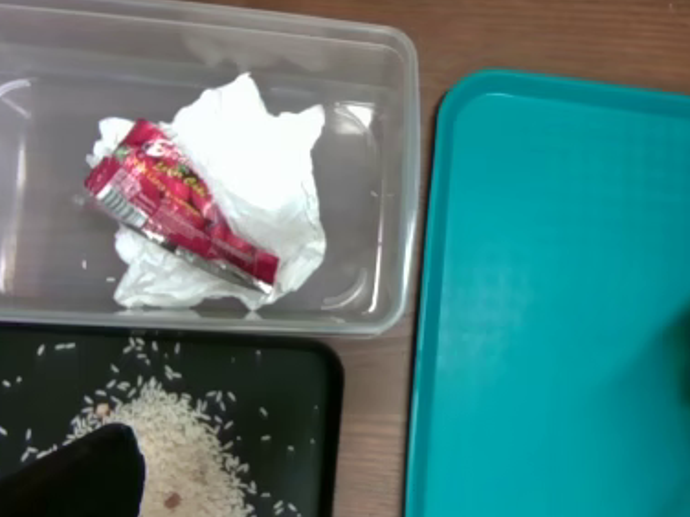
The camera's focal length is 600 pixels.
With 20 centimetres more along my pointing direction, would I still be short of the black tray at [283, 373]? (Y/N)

Y

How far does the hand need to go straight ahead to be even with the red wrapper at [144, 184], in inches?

11.2 inches more.

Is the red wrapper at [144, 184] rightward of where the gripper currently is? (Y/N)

N

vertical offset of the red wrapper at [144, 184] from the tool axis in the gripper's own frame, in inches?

Move 2.3 inches down.

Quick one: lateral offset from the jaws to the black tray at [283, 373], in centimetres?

Roughly 10.3 centimetres left.

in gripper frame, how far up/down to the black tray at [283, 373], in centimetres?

You'd move 19.4 centimetres down.

